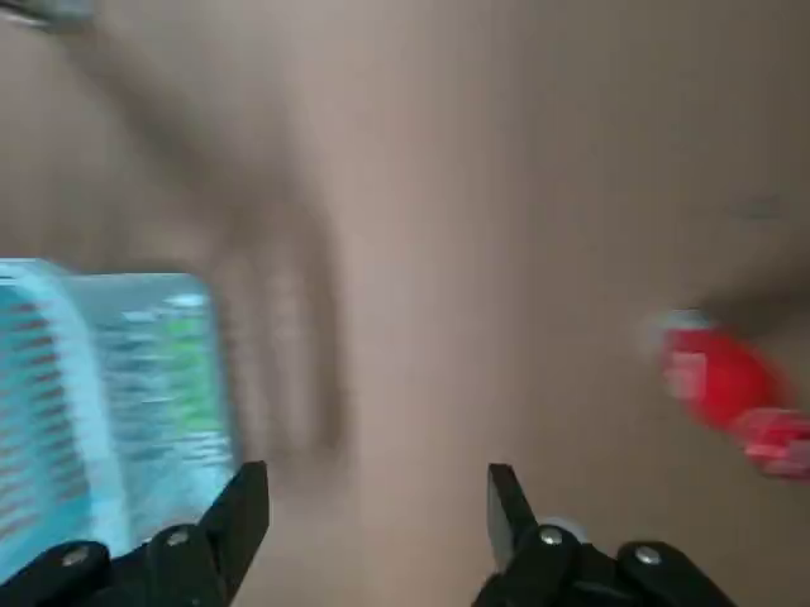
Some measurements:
1. Still short of the cola at x=728, y=386 after the jaws advance 0.25 meters straight ahead? Reply YES or NO.
NO.
2. Left of the end effector or right of it, where's the cola at x=728, y=386?
I'm going with right.
